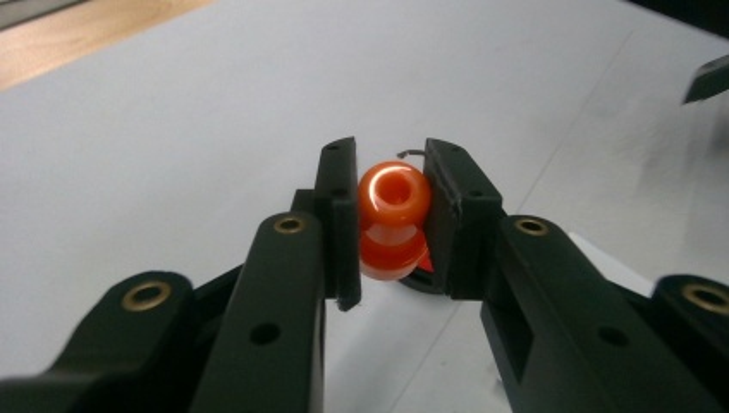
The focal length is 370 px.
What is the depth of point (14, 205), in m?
0.184
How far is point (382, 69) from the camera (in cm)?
28.4
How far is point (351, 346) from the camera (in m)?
0.170
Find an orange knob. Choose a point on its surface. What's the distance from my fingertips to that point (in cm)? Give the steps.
Where the fingertips would meet: at (381, 190), depth ≈ 10.8 cm
Orange knob: at (392, 184), depth ≈ 10.6 cm
Ahead = object depth - fingertip depth = 10.6 - 10.8 = -0.2 cm
Right of the fingertips ≈ 0.3 cm
Down from the fingertips ≈ -0.2 cm
Straight-line distance = sqrt(ahead^2 + right^2 + down^2) = sqrt((-0.2)^2 + 0.3^2 + (-0.2)^2) = 0.4 cm
